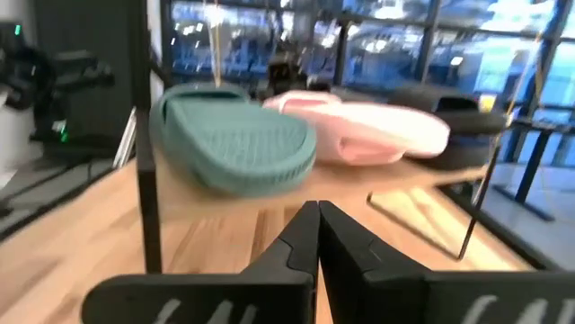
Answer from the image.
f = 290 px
Operator: Point to the green slide.
Robot: (235, 143)
Operator: The spot at pixel (119, 190) is how far from the camera? Reply in plain English.
Robot: Around 0.531 m.
